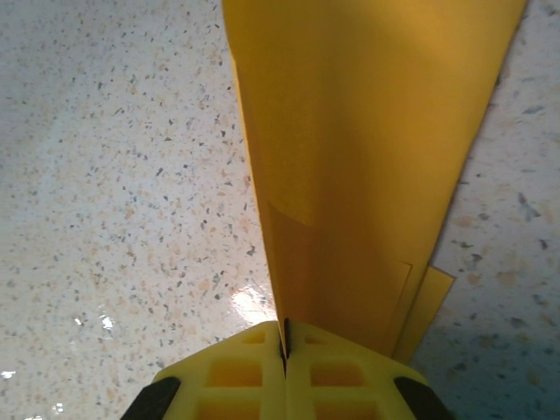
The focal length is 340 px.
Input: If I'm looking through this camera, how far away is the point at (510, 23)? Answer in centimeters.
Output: Somewhere near 8.6 centimeters.
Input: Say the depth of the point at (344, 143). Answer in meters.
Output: Somewhere near 0.103 meters.
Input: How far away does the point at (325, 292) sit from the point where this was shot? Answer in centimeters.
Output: 10.0 centimeters from the camera.
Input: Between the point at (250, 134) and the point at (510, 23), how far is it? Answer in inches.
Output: Just about 3.2 inches.
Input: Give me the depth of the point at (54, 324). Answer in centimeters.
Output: Approximately 16.9 centimeters.
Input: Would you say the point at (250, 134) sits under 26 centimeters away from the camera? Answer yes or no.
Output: Yes.
